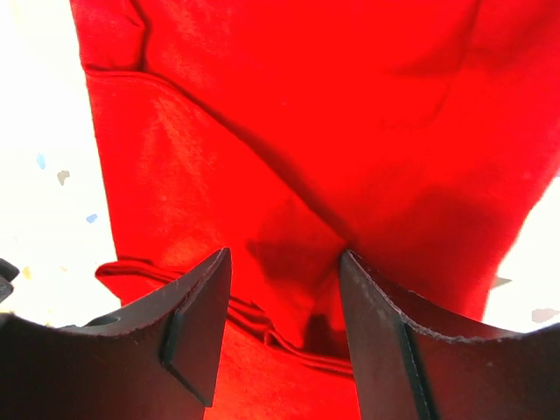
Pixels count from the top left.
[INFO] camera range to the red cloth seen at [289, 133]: 5.5 inches.
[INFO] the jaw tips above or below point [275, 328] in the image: Above.
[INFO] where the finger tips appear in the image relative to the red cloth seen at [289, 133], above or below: Below.
